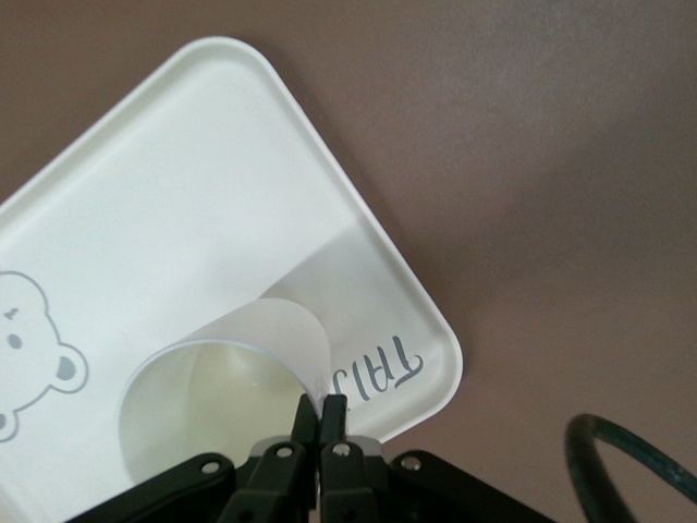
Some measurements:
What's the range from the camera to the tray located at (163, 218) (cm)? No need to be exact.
22cm
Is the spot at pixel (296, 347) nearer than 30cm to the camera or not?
Yes
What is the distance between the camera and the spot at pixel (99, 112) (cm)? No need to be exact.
22cm
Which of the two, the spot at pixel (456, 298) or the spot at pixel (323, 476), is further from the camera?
The spot at pixel (456, 298)
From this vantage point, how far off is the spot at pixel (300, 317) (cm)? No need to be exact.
20cm
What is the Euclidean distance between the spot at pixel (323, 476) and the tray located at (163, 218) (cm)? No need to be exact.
17cm
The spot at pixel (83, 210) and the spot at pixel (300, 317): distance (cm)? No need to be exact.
14cm
